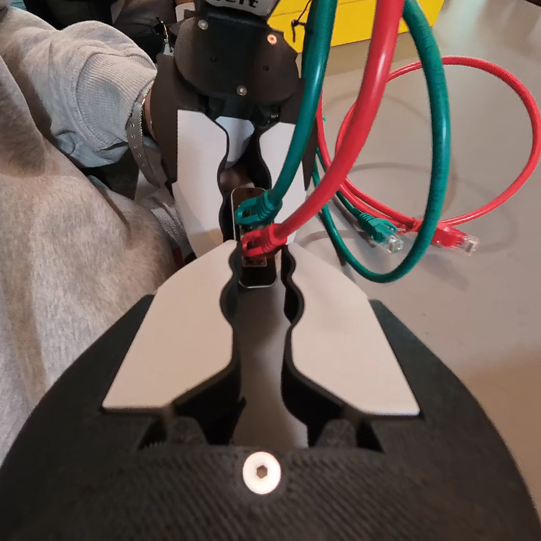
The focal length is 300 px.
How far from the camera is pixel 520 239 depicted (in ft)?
0.77

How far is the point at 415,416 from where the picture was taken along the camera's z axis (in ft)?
0.21

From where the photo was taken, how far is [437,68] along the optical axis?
99 millimetres

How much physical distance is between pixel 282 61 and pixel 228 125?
0.05 m

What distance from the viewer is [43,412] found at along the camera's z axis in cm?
6.2

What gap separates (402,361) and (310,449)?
0.04m

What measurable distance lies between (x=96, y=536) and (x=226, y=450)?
2.1cm

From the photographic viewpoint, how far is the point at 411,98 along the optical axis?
1.166 feet

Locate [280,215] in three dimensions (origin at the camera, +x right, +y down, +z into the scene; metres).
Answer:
(0.005, -0.031, 0.169)

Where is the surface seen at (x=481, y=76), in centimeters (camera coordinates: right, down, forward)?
(26.0, -24.0, 37.7)

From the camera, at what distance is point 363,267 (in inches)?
8.17

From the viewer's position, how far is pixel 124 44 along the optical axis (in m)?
0.29

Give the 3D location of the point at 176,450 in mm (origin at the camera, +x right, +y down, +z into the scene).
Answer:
(-17, 31, 53)

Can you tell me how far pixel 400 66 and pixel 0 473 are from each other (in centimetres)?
51.4

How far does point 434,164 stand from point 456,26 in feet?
1.74

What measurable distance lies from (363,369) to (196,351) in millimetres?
41

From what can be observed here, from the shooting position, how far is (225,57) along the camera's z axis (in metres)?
0.17

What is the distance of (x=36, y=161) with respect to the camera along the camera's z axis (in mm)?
250
